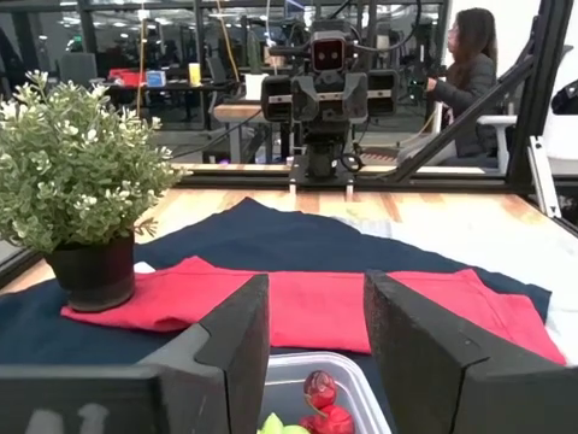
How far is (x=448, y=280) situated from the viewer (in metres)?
0.454

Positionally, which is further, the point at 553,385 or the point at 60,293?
the point at 60,293

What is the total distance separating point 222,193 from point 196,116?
3.627 m

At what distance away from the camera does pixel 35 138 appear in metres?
0.306

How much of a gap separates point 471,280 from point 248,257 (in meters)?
0.270

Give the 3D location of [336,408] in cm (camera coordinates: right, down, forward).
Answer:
(3.0, 12.0, 24.4)

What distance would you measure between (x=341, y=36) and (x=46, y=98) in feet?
1.286

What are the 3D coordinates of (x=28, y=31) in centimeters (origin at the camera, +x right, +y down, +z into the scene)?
(-280.7, -198.7, 408.7)

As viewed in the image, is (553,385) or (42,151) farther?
(42,151)

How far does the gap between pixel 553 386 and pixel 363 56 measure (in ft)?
1.923

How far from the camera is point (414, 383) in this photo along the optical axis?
0.243ft

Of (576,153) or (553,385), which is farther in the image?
(576,153)

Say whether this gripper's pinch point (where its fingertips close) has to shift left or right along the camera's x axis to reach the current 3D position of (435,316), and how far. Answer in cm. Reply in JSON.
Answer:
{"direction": "right", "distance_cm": 2.1}

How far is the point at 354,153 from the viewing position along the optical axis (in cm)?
78.3

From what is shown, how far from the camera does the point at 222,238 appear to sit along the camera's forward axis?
1.863 ft

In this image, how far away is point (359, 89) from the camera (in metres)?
0.545

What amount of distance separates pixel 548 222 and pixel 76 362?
0.685 meters

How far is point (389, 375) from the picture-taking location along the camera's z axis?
8.7 centimetres

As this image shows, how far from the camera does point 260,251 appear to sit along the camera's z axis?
52.3 centimetres

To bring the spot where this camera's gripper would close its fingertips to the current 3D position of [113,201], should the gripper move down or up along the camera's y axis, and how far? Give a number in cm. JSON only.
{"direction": "up", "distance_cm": 3.3}

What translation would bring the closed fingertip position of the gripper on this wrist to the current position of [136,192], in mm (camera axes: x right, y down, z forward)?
(-146, -43, 241)

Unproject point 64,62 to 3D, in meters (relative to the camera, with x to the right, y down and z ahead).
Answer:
(-2.486, -1.709, 4.217)

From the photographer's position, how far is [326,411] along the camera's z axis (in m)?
0.243

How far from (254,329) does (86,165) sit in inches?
11.72

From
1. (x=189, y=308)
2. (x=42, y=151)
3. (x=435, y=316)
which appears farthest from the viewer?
(x=189, y=308)

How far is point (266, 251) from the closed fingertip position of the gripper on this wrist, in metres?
0.416

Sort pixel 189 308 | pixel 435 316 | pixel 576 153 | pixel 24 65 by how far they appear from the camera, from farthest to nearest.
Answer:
1. pixel 24 65
2. pixel 576 153
3. pixel 189 308
4. pixel 435 316
